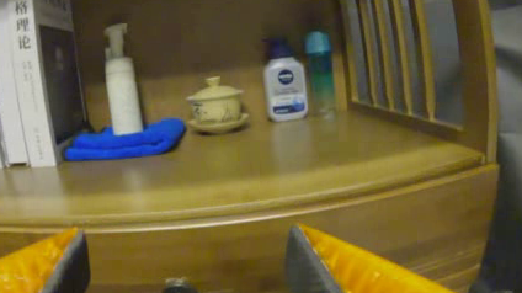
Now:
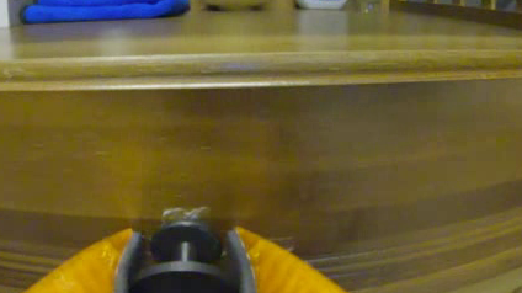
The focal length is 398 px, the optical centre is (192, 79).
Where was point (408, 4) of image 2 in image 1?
[357, 105]
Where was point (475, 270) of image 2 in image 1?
out of view
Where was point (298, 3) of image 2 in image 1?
[270, 118]
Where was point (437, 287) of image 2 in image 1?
out of view
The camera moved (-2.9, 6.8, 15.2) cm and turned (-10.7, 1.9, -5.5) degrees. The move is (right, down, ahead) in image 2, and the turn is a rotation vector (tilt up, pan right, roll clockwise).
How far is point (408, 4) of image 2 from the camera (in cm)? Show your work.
Match in image 1: (357, 105)
Lens distortion: too large to triangulate
Estimated depth ~ 41.7 cm
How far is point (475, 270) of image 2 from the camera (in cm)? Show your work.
Match in image 1: out of view, so can't triangulate
Estimated depth ~ 14.8 cm
